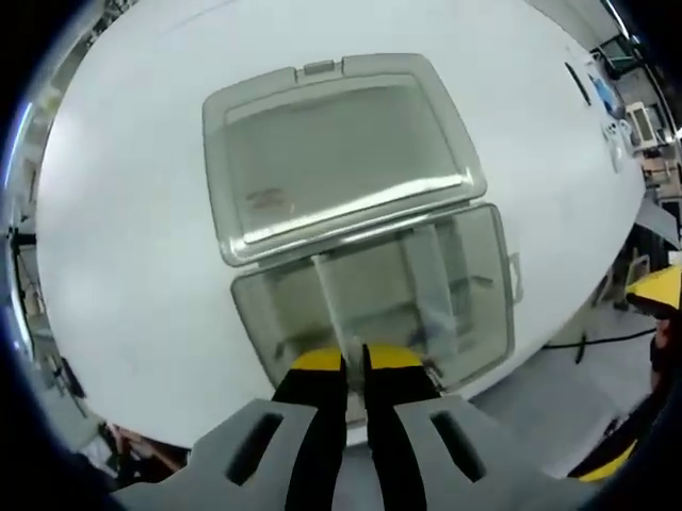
- I'd like the distance from the camera to the spot at pixel (412, 138). In m, please. No need to be exact.
= 0.13
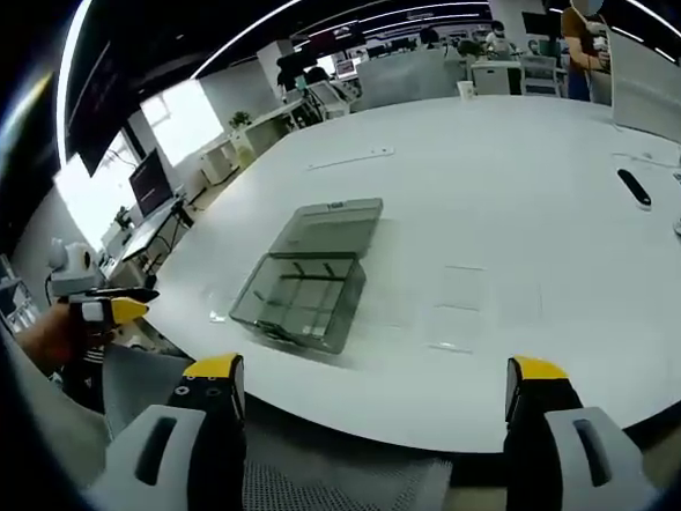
- I'd like the distance from the camera to the spot at pixel (281, 265). In m, please. No need to be exact.
= 0.37
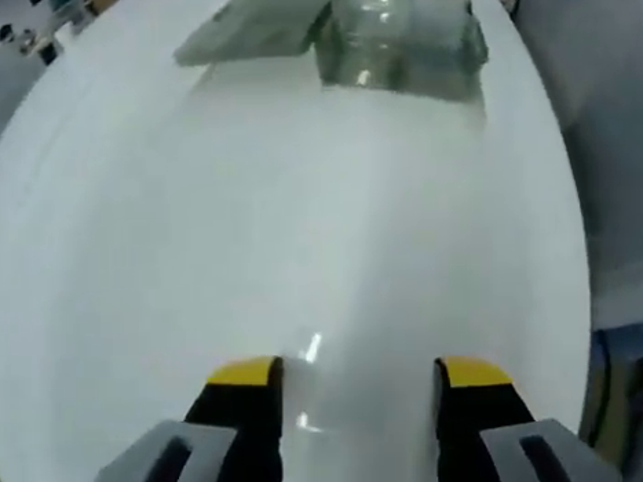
- I'd like the distance from the camera to the spot at pixel (456, 62). In m, please. No need to be exact.
= 0.20
